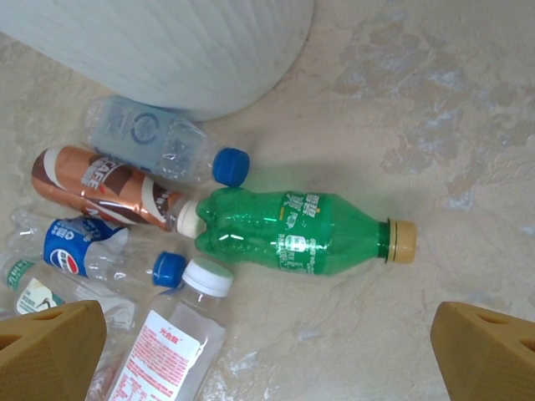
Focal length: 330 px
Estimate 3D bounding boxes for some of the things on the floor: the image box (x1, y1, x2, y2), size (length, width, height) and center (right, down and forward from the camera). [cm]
green plastic bottle: [196, 188, 416, 275], [15.6, 5.7, 6.2], [2.7, 2.4, 25.5] cm
clear bottle with blue cap: [81, 95, 249, 187], [15.8, 5.4, 5.6], [-9.0, -4.8, 30.2] cm
clear bottle with blue cap: [6, 202, 186, 294], [15.0, 5.2, 6.9], [-14.9, 4.8, 29.9] cm

